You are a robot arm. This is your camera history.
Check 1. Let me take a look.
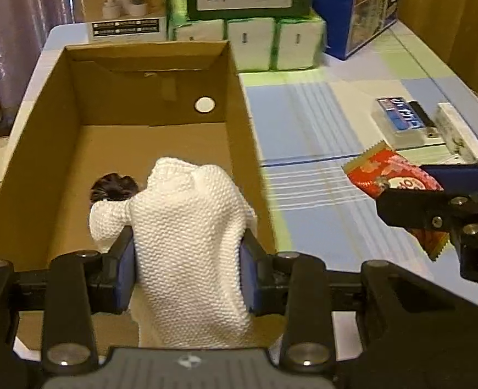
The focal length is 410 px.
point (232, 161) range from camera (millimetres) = 511
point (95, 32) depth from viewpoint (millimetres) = 595
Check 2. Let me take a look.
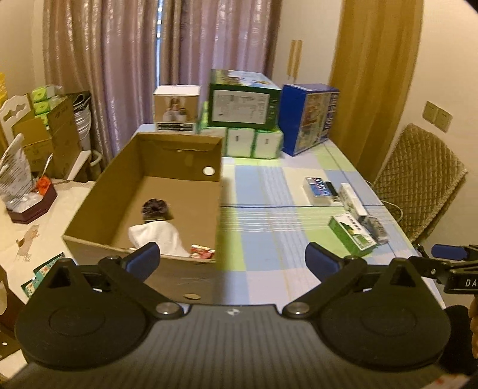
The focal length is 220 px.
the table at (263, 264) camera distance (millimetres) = 401
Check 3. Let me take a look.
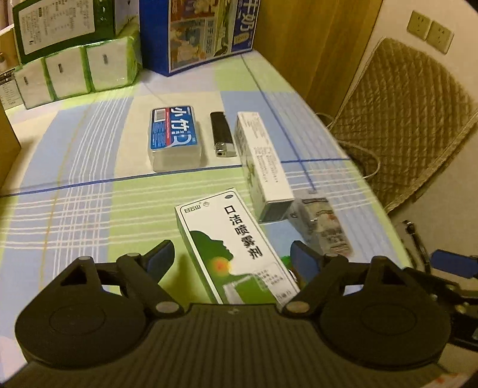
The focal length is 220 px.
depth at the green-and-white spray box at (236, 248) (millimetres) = 160
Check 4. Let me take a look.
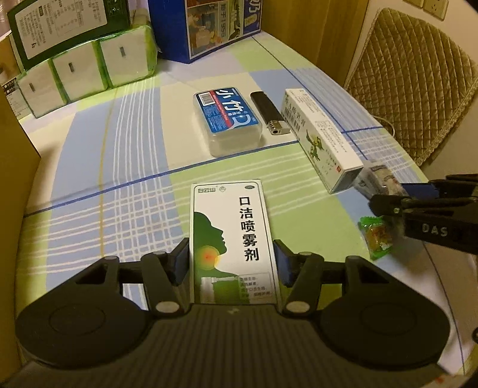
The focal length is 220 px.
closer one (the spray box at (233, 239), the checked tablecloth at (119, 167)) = spray box
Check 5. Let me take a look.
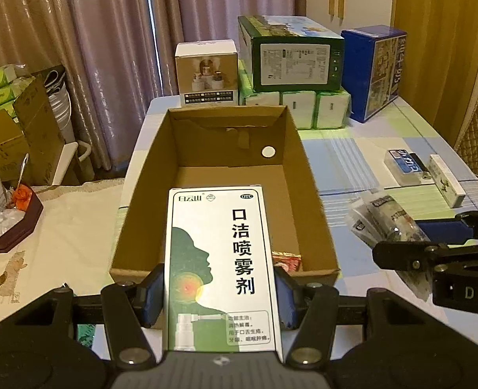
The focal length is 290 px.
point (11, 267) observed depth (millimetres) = 701
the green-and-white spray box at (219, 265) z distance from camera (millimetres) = 140
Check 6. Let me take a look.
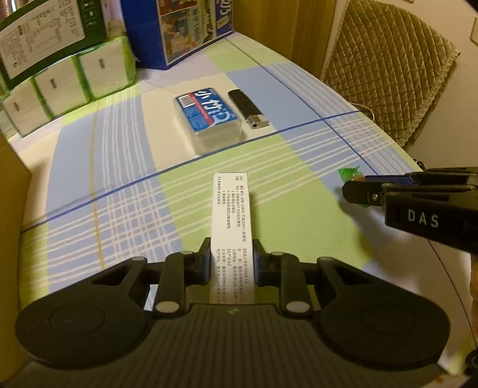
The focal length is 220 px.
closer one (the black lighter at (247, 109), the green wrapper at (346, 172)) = green wrapper
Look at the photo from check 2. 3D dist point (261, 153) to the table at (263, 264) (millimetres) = 385
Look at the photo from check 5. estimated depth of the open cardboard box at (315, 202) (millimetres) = 331
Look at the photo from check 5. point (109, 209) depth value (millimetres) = 876
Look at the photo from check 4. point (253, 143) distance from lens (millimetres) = 232
